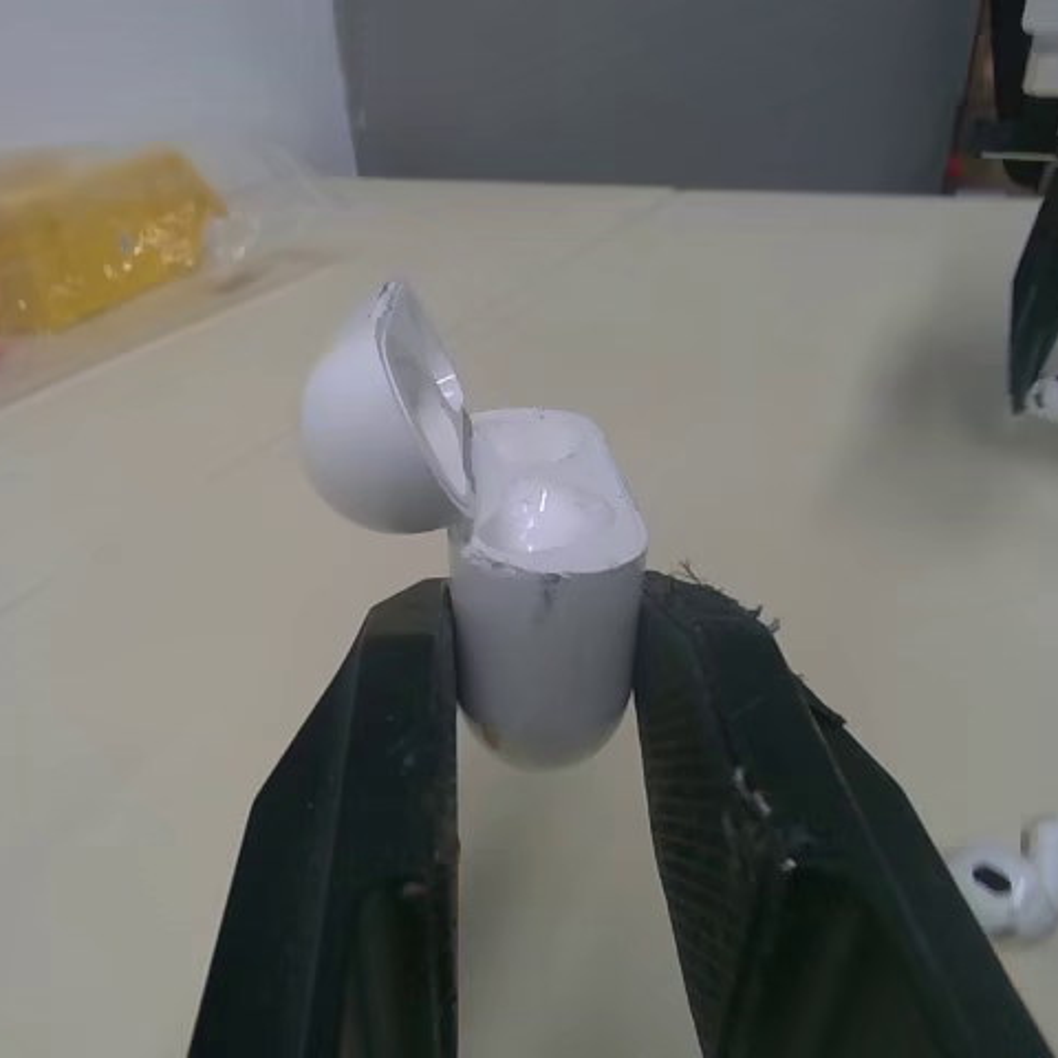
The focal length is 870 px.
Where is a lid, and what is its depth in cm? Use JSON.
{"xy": [389, 428], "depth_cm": 7.9}
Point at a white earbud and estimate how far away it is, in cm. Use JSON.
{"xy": [1015, 891], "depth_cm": 14.3}
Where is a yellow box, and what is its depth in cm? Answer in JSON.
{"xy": [45, 236], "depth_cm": 45.0}
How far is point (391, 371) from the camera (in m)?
0.080
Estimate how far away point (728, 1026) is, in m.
0.066
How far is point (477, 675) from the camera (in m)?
0.087
